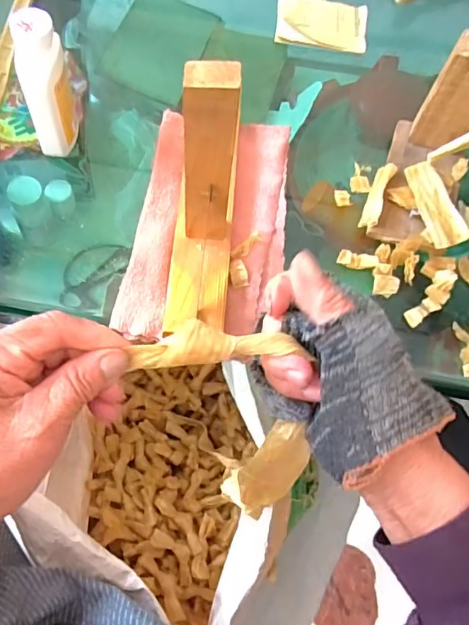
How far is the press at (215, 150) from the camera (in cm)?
34.3
